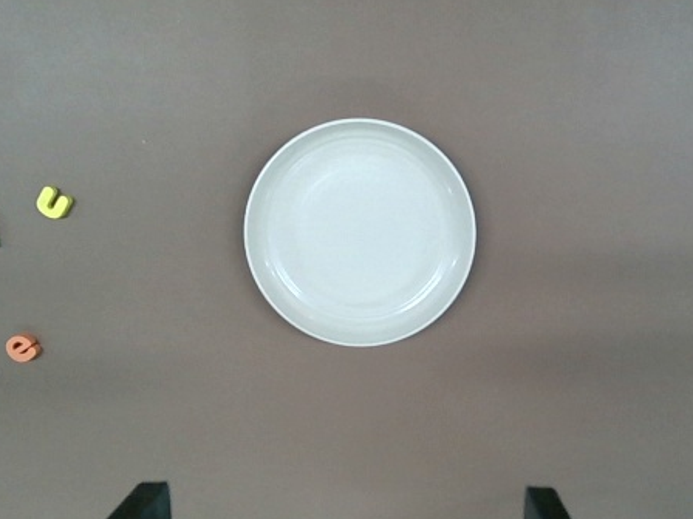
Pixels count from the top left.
**Find the distance between the spot at 330,345 and the camera. I need it in millimetres. Leave out the unit.**
561

**Depth of the spot at 307,16 from the viewer? I need it in millimetres. Leave out the unit.**
504

**How far is the spot at 553,28 from me, looking through this camera? I need it in millimetres. Leave out the unit.**
494

